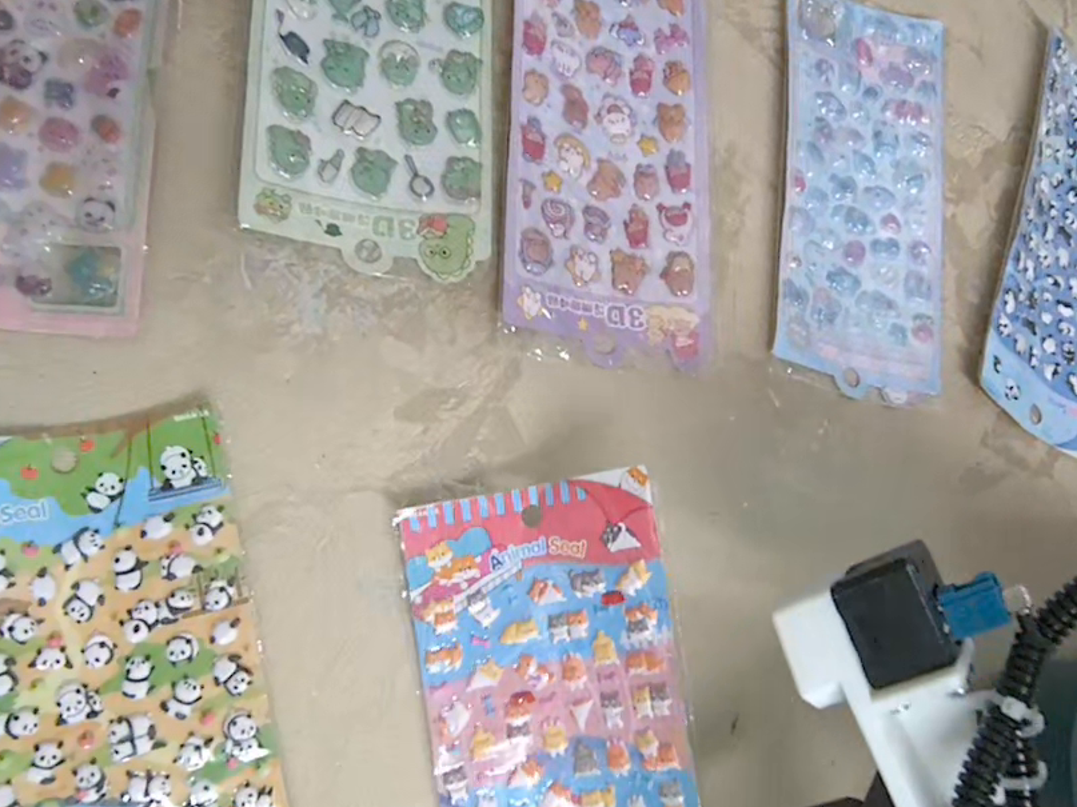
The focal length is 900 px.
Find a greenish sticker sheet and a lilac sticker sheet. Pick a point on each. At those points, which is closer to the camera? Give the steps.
Greenish sticker sheet: pixel (366, 170), depth ≈ 34.7 cm
Lilac sticker sheet: pixel (606, 175), depth ≈ 38.7 cm
Depths: 34.7 < 38.7
Closer to the camera: greenish sticker sheet
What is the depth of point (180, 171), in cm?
32.6
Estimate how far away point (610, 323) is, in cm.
37.6
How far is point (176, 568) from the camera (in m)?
0.299
